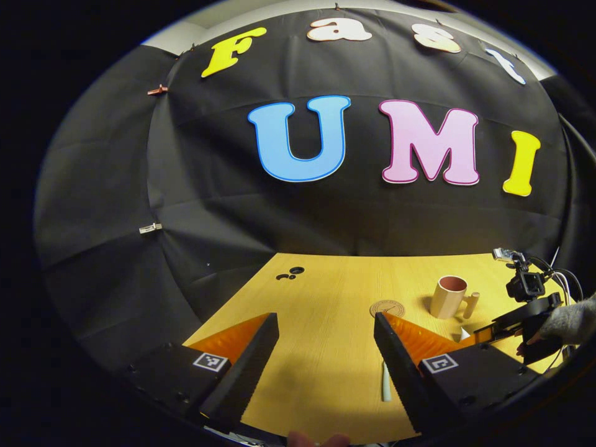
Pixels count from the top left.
the cup at 450,297 distance from viewpoint:
12 inches
the surface at 457,129 distance from viewpoint:
16 inches
the surface at 392,198 distance from viewpoint:
23 inches
the surface at 265,291 distance from viewpoint:
22 inches
the surface at 451,153 distance from viewpoint:
18 inches
the surface at 276,83 distance from viewpoint:
20 inches
camera-to-surface at 234,272 distance:
31 inches
the surface at 383,142 camera depth:
20 inches
